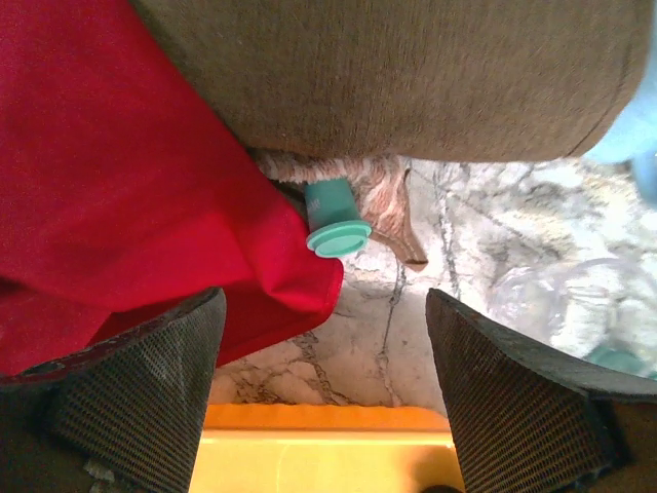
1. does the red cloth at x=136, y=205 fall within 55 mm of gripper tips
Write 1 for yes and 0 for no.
0
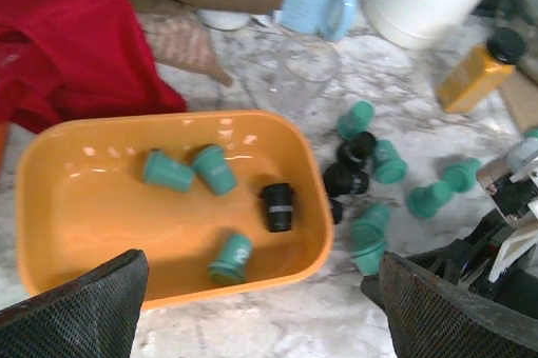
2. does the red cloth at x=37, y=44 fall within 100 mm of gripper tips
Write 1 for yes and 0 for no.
0
